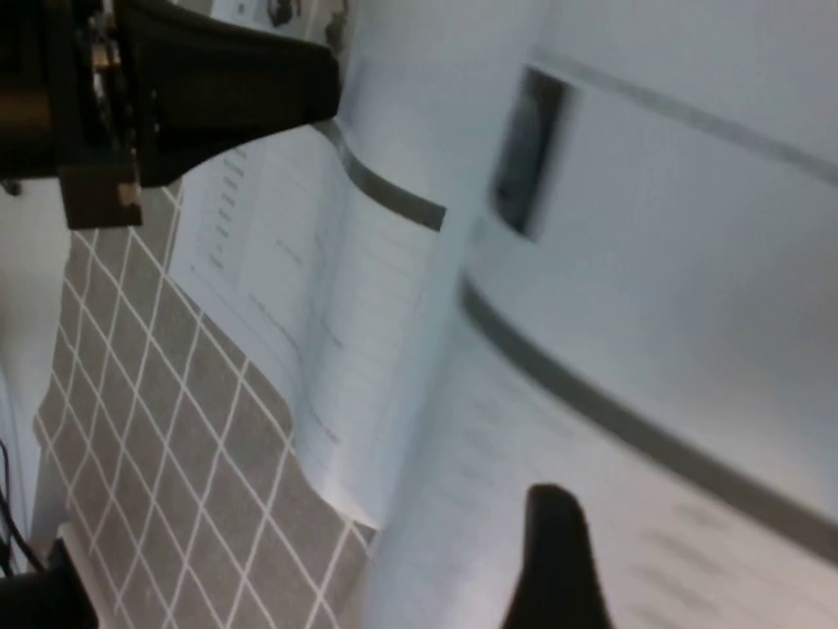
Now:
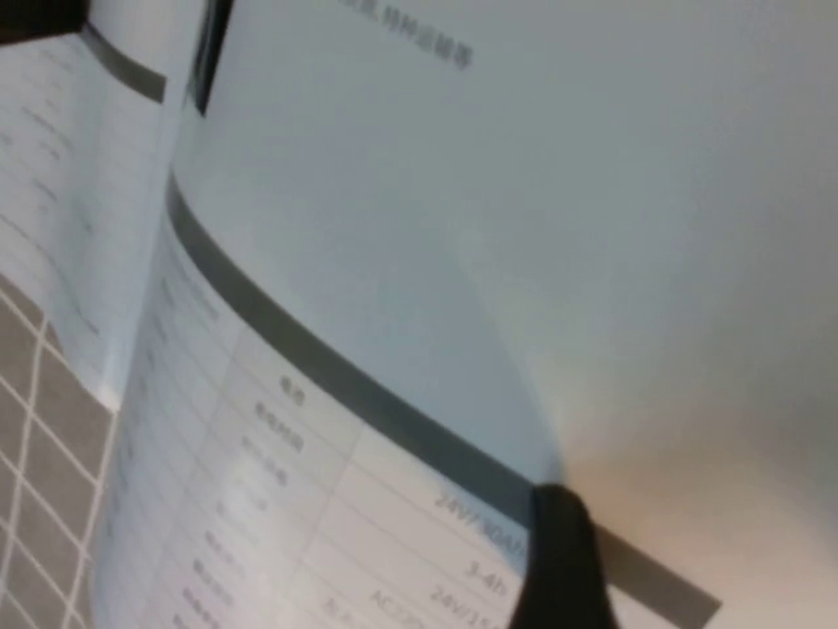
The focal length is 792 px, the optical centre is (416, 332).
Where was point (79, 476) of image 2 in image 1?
[302, 582]
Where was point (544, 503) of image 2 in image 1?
on the gripper
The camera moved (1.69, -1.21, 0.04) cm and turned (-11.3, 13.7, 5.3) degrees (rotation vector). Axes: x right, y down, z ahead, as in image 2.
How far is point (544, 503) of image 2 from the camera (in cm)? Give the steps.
Match in image 1: it moves with the camera, so can't triangulate
Estimated depth ≈ 11.0 cm
